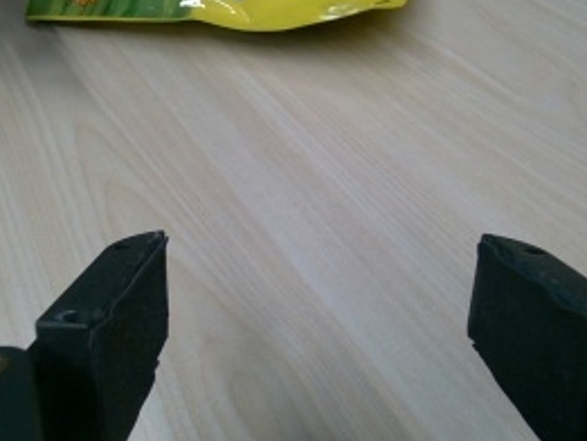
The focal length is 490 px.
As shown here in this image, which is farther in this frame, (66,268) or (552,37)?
(552,37)

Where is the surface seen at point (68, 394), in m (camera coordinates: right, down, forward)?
(-0.031, 0.024, 0.066)

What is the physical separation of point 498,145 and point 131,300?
16.0 cm

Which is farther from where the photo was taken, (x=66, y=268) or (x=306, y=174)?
(x=306, y=174)

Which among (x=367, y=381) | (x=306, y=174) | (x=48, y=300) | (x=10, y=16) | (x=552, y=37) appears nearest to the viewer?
(x=367, y=381)

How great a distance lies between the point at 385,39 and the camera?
0.24 meters

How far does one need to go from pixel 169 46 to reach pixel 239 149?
0.279 feet

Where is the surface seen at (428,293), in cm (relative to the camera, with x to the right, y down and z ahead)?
(4.2, 2.3, 15.5)

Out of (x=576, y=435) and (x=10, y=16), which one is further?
(x=10, y=16)

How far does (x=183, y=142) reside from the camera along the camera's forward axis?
202 mm

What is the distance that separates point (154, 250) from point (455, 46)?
0.634 feet

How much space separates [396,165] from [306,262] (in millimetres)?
54

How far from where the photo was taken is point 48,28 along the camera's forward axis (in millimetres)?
262

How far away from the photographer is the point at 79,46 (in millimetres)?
250

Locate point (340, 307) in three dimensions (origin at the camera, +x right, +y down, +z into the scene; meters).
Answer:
(0.015, 0.027, 0.154)

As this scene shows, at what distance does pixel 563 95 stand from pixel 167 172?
16.5 centimetres

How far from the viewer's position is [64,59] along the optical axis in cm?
24.4

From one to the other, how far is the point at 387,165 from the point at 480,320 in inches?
3.95

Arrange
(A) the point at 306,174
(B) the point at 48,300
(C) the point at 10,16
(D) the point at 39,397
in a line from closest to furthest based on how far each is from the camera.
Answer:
(D) the point at 39,397 < (B) the point at 48,300 < (A) the point at 306,174 < (C) the point at 10,16

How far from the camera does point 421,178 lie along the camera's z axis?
0.603 ft

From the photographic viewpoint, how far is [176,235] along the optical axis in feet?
0.57

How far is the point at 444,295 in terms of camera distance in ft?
0.51

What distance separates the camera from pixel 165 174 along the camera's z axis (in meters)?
0.19
